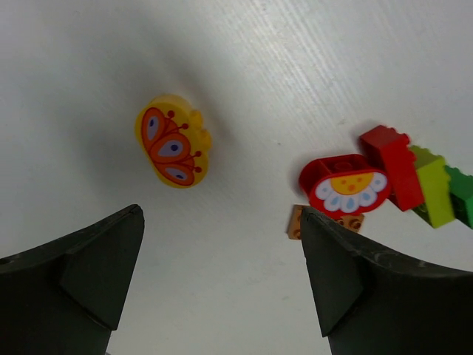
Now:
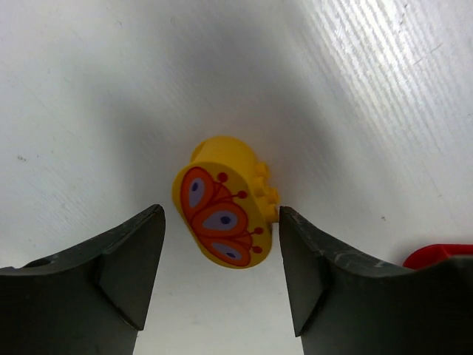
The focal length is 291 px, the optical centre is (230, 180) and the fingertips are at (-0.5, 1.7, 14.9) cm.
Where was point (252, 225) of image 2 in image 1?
[193, 150]
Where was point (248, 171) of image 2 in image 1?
[188, 110]
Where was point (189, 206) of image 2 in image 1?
[148, 139]
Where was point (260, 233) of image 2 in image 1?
[199, 155]
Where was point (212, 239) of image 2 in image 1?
[165, 165]
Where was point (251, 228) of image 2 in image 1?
[193, 152]
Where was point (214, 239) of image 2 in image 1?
[167, 164]
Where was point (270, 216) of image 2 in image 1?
[205, 144]
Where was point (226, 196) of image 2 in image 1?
[174, 128]
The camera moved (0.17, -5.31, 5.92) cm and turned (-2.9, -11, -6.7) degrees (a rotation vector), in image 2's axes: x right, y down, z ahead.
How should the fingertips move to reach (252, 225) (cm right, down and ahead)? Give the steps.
In image 1: (193, 150)
Lens distortion: small
Corrected for the turn = (193, 150) rotated by (2.9, 11, 6.7) degrees = (254, 134)
Parallax in y = 134 - 225 = -91 px
Pixels from centre = 134 - 180 = -46 px
Depth = (focal length * move down - pixels from centre * move ahead) / parallax = (291 * (-5.31) - (-46) * 5.92) / (-91) = (-1545.21 - (-272.32)) / (-91) = -1272.89 / (-91) = 14.0 cm
Right of the camera = (x - centre x) * depth / focal length = (252 - 230) * 14.0 / 291 = 1.1 cm
Down from the camera = (y - centre y) * depth / focal length = (225 - 180) * 14.0 / 291 = 2.2 cm
Offset = (right, down, depth) - fingertips = (1.1, 2.2, 14.0) - (-0.5, 1.7, 14.9) = (1.6, 0.5, -0.9) cm
Between the fingers? yes
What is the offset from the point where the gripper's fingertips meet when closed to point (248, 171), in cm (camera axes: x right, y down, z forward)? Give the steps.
In image 1: (188, 110)
Lens distortion: small
Corrected for the turn = (188, 110) rotated by (2.9, 11, 6.7) degrees = (253, 94)
Parallax in y = 94 - 171 = -77 px
Pixels from centre = 94 - 180 = -86 px
Depth = (focal length * move down - pixels from centre * move ahead) / parallax = (291 * (-5.31) - (-86) * 5.92) / (-77) = (-1545.21 - (-509.12)) / (-77) = -1036.09 / (-77) = 13.5 cm
Right of the camera = (x - centre x) * depth / focal length = (248 - 230) * 13.5 / 291 = 0.8 cm
Down from the camera = (y - centre y) * depth / focal length = (171 - 180) * 13.5 / 291 = -0.4 cm
Offset = (right, down, depth) - fingertips = (0.8, -0.4, 13.5) - (-0.5, 1.7, 14.9) = (1.3, -2.1, -1.4) cm
Between the fingers? no
